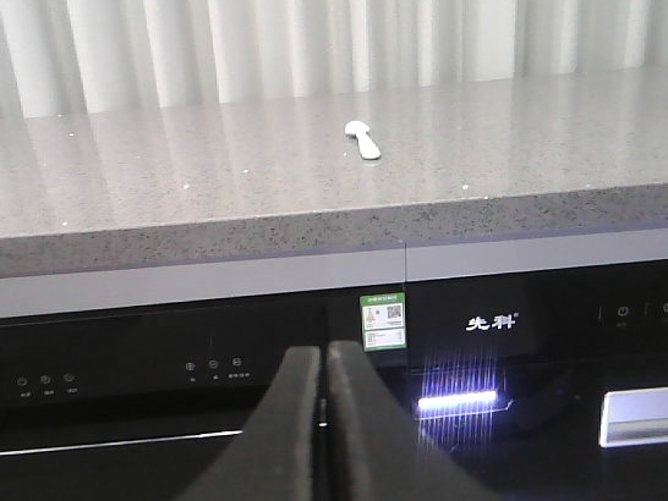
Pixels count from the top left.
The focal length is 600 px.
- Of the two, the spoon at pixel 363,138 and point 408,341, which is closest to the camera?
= point 408,341
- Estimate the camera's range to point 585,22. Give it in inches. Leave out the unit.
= 44.9
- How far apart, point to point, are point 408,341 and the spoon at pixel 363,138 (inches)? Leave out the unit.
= 10.9
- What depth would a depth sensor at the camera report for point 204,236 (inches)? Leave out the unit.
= 22.7
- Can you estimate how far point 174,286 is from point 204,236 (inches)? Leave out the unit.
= 2.6
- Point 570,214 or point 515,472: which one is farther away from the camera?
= point 515,472
